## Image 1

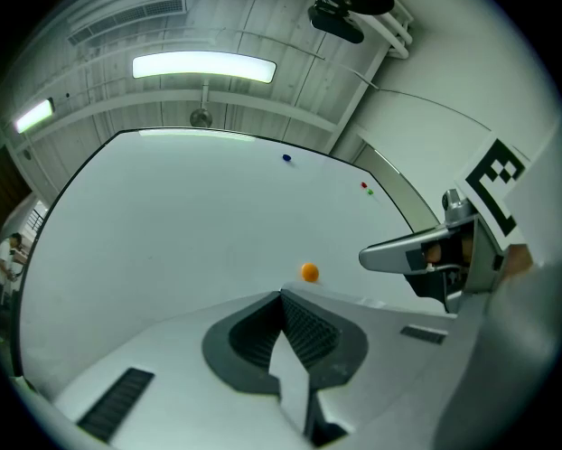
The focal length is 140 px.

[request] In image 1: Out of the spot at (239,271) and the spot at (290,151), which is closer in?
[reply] the spot at (239,271)
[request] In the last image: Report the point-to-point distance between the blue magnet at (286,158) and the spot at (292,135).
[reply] approximately 54.8 inches
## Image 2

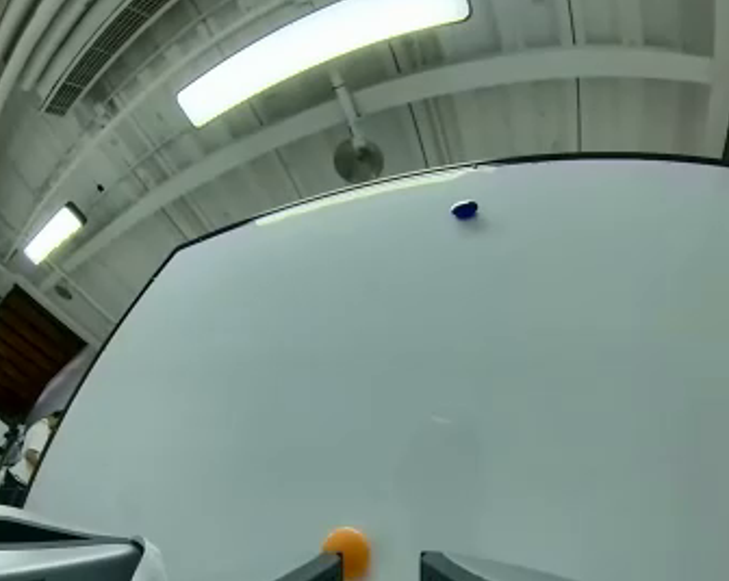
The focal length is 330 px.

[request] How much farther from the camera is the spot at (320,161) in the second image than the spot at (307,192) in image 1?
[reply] 54.1 inches
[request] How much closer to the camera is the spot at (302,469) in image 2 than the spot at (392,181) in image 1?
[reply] 36.1 inches
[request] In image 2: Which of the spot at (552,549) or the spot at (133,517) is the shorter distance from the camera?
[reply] the spot at (552,549)
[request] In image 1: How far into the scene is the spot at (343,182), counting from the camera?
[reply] approximately 17.3 inches
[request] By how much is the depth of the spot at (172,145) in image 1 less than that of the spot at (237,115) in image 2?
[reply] 51.9 inches
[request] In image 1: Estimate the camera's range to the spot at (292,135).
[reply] approximately 57.5 inches
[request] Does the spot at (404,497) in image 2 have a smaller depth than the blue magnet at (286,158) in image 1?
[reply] yes
